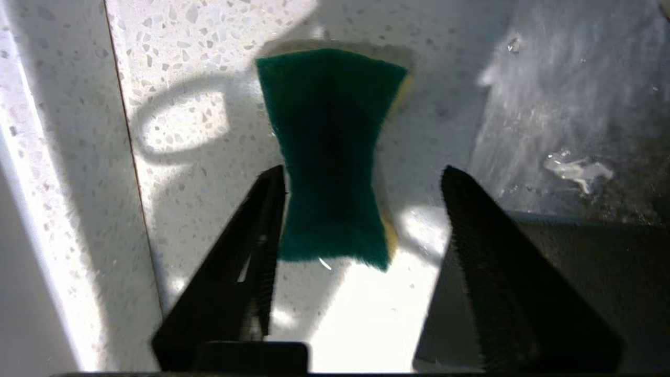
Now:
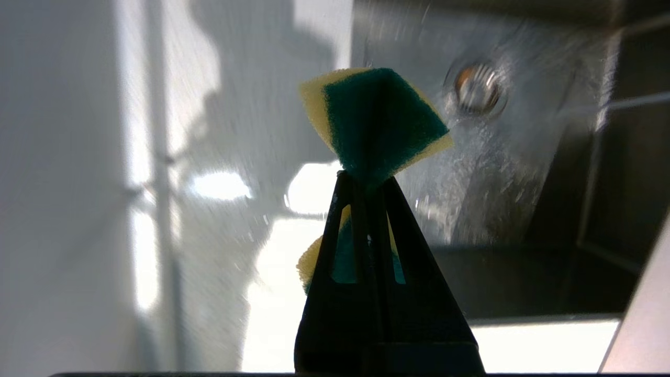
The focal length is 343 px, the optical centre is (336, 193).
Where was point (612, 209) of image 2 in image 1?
out of view
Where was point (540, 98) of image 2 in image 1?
out of view
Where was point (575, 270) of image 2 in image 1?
out of view
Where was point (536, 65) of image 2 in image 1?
out of view
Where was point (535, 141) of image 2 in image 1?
out of view
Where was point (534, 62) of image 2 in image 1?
out of view
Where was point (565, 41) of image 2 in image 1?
out of view
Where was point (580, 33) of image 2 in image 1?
out of view
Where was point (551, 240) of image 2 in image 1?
out of view
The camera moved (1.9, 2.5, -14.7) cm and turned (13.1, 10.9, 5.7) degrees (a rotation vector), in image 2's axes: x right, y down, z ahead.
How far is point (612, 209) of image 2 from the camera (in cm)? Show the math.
Same point in image 1: out of view, so can't triangulate
Depth ~ 53.3 cm
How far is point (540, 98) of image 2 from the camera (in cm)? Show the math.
Same point in image 1: out of view, so can't triangulate
Depth ~ 52.7 cm
